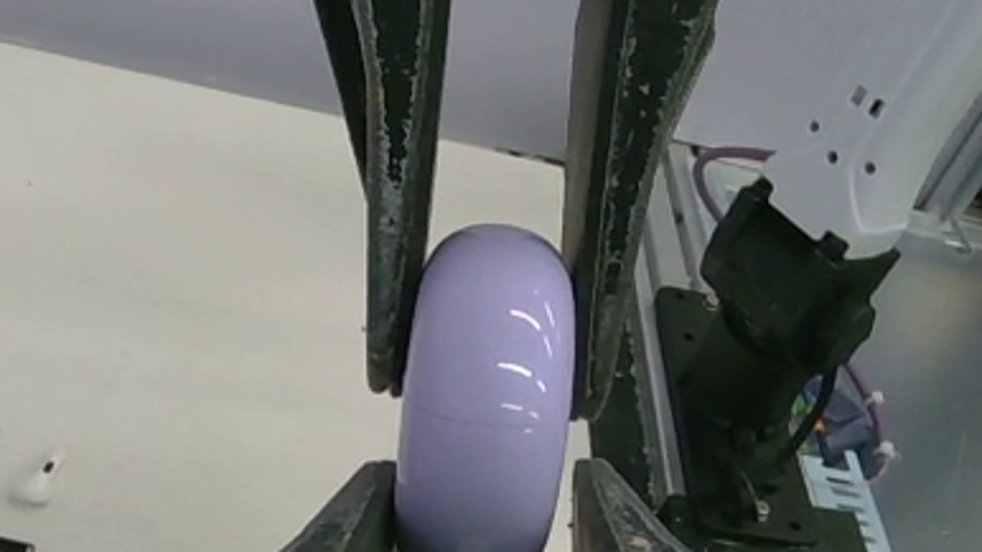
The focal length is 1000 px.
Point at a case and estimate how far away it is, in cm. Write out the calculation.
Location: (487, 408)
Edges: (402, 401), (572, 418)
Span in pixels = √((572 - 402)² + (418 - 401)²) = 171 px
Actual span ≈ 2.0 cm
Depth = focal length × actual span / span in pixels = 1000 × 2.0 / 171 = 11.7 cm
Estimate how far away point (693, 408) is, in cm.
57.5
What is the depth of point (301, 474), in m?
0.484
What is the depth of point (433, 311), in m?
0.120
